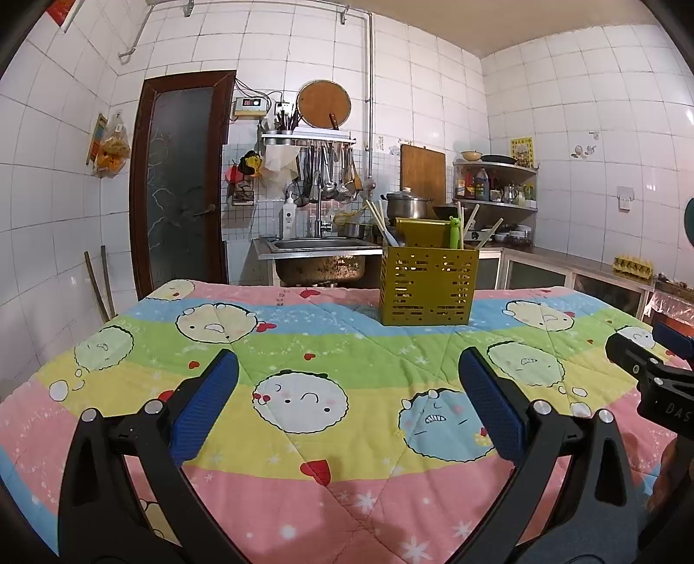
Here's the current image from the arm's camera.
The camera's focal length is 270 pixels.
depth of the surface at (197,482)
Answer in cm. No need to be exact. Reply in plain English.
Along the camera's viewing axis, the surface at (197,482) is 13 cm out.
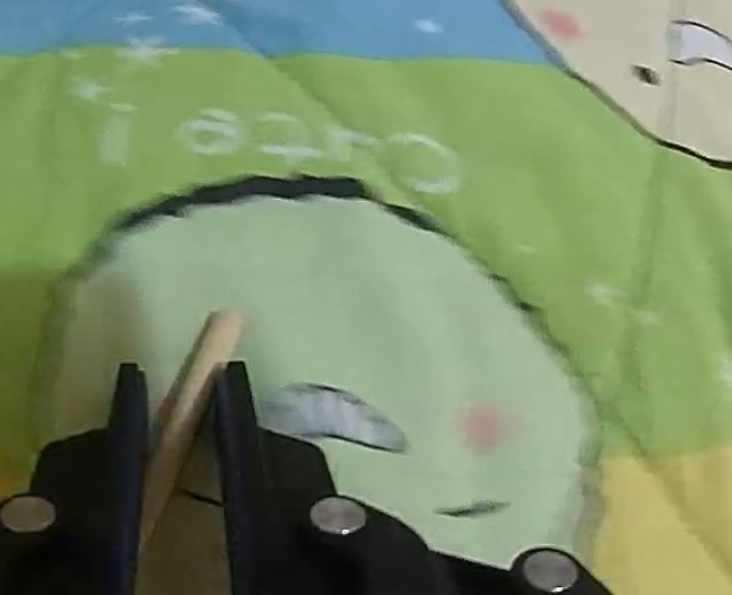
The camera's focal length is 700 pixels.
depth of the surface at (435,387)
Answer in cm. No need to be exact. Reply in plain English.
Along the camera's viewing axis, the surface at (435,387) is 14 cm out.
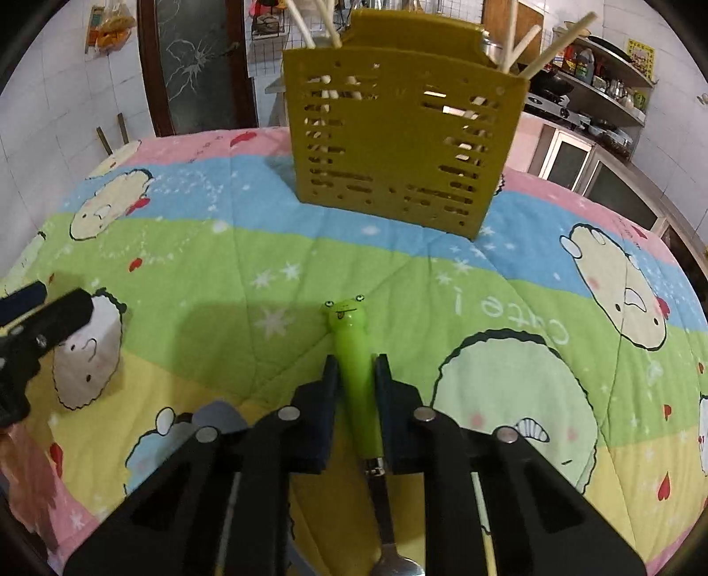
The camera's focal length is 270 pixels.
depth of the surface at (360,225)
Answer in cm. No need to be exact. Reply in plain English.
Along the camera's viewing axis, the surface at (360,225) is 20 cm out.
